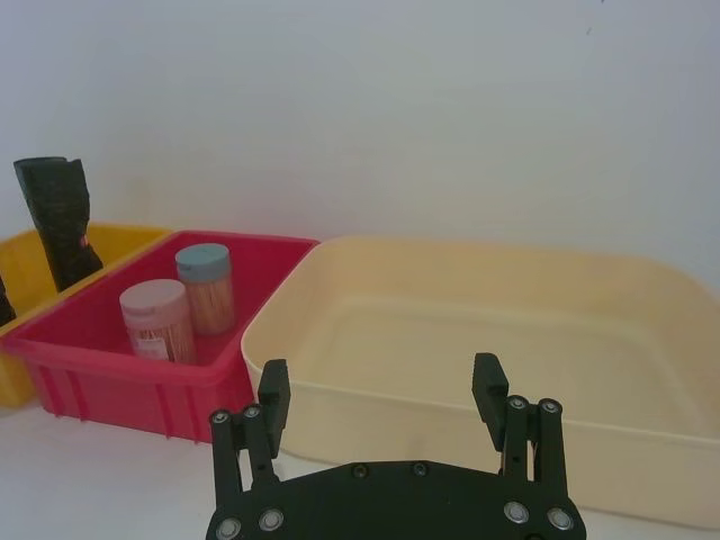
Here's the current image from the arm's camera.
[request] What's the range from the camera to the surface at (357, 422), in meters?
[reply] 0.254 m
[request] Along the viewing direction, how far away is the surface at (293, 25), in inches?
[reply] 17.9 in
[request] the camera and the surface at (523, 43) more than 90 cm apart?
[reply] no
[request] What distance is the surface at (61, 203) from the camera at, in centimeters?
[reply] 41.9 cm
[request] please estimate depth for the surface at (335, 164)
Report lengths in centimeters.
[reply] 51.4 cm
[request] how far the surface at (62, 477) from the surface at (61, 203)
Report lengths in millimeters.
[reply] 253 mm
